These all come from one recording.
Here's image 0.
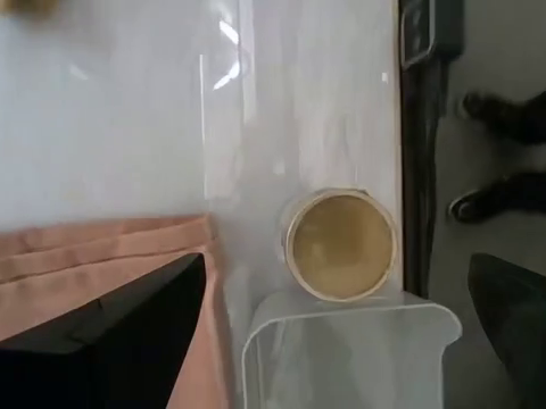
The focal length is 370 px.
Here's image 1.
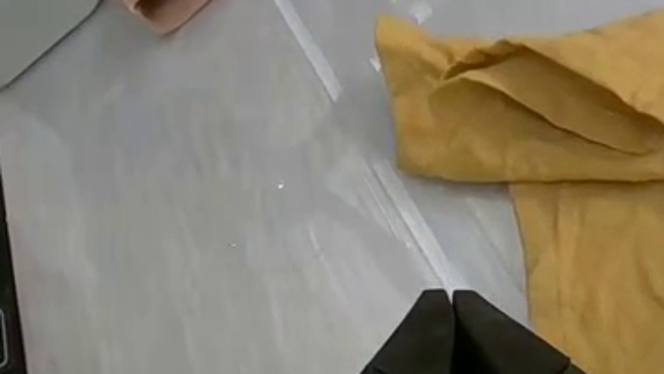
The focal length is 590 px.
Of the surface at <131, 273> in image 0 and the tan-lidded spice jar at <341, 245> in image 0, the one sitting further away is the surface at <131, 273> in image 0.
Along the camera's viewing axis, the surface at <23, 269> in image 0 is 0.279 m out.
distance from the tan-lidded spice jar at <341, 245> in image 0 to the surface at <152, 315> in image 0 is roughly 0.124 m
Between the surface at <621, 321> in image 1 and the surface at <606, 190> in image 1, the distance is 0.050 m.
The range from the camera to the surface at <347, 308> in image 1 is 0.263 m.
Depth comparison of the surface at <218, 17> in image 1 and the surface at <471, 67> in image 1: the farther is the surface at <218, 17> in image 1.
